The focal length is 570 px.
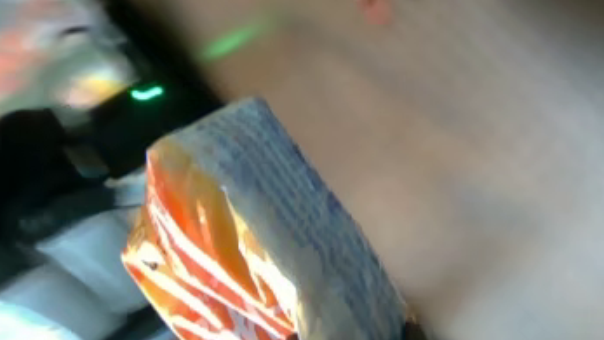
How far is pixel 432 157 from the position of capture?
0.592 ft

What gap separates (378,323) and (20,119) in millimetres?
405

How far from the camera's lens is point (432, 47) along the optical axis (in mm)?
145

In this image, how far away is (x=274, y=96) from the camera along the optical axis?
280 millimetres

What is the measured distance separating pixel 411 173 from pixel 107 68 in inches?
14.44

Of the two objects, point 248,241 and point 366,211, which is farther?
point 366,211

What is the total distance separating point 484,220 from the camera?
0.176 meters

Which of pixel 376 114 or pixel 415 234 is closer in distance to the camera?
pixel 376 114

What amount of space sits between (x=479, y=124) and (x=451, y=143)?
0.73 inches

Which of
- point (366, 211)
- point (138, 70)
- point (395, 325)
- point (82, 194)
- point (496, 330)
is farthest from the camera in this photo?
point (138, 70)

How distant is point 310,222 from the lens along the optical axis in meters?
0.089

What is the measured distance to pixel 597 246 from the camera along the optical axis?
0.136m

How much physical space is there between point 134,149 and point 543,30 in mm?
360

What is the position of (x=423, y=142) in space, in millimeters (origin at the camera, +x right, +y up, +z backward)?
(39, 9, -179)

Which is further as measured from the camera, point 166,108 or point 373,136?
point 166,108

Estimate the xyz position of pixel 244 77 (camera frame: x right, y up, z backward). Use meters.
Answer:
(-0.030, 0.049, -0.304)

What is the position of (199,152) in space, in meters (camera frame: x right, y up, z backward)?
(-0.016, 0.003, -0.093)

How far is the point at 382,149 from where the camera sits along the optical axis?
210 mm

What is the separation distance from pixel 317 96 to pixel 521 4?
0.419 feet

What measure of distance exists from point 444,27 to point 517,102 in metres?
0.026

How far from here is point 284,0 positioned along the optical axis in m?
0.204

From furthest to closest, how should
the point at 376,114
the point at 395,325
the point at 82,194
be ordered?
the point at 82,194
the point at 376,114
the point at 395,325

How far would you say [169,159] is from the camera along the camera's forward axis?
0.099 m
